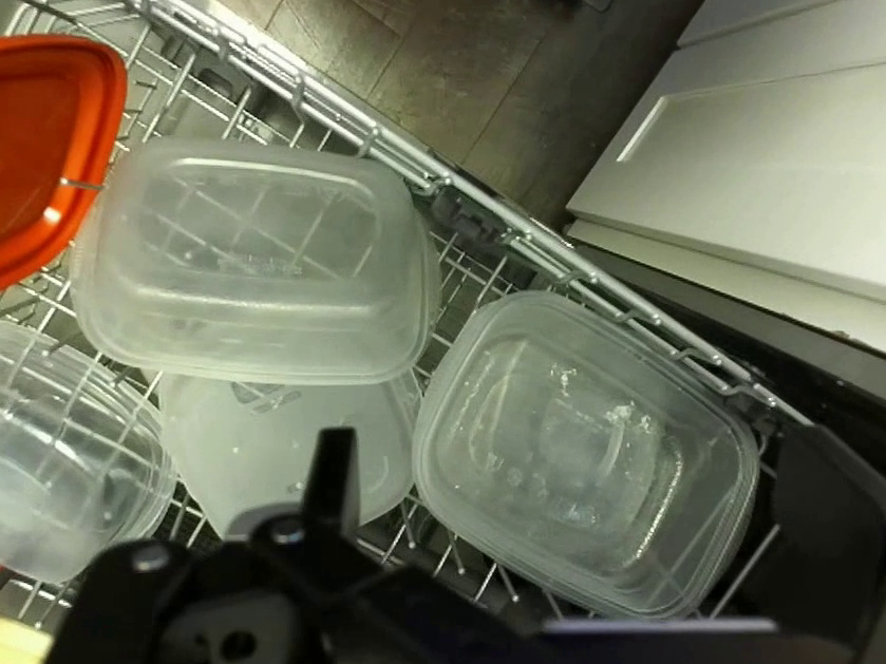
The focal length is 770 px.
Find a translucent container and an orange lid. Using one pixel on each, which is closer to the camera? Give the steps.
Translucent container: at (584, 462), depth ≈ 51.2 cm
Orange lid: at (6, 128), depth ≈ 42.5 cm
Depths: 42.5 < 51.2
Closer to the camera: orange lid
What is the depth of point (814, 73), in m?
0.593
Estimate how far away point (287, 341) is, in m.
0.445
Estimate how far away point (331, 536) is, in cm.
11.4
